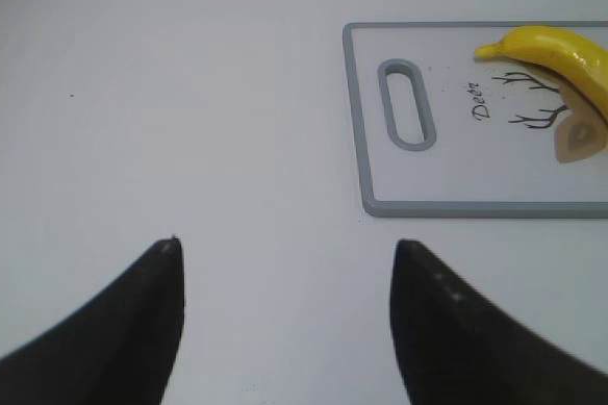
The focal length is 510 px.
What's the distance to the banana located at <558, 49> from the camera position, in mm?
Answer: 457 millimetres
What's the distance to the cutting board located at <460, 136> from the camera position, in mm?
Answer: 430 millimetres
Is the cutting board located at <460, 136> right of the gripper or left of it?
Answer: right
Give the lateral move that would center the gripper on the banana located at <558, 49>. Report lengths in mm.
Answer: right by 245 millimetres
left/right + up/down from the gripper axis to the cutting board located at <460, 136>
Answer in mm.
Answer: right by 150 millimetres, down by 73 millimetres
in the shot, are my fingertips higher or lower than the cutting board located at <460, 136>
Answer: lower
